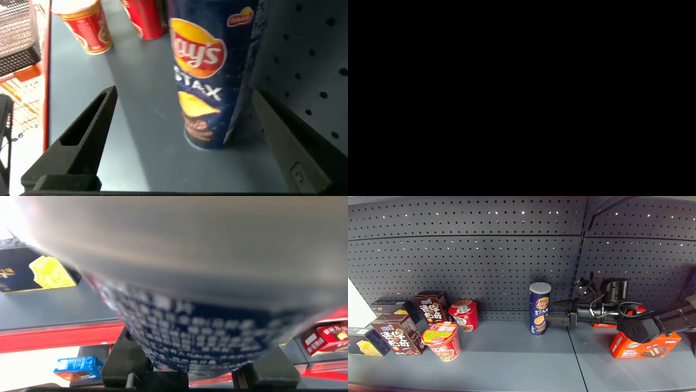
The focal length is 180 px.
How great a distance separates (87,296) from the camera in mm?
367

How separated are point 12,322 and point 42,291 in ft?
0.26

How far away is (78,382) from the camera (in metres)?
0.62

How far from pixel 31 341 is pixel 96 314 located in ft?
0.43

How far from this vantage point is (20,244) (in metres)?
0.30

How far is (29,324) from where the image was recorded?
0.33m

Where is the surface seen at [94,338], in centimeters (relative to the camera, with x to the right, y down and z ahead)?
(-15.1, 8.1, 34.0)

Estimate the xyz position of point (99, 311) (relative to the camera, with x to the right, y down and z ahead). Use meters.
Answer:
(-0.144, 0.030, 0.346)

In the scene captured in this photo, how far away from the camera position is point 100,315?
0.34 metres

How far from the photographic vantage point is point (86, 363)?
1.941 ft

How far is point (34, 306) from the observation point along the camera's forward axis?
1.168ft

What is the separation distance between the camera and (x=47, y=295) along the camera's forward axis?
372 mm

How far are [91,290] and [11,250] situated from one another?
0.14 metres

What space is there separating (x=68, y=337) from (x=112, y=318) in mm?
93

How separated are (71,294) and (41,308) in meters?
0.06

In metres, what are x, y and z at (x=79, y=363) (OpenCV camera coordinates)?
(-0.317, 0.226, 0.591)

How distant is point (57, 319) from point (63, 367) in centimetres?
34.3

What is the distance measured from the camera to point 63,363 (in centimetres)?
59.1
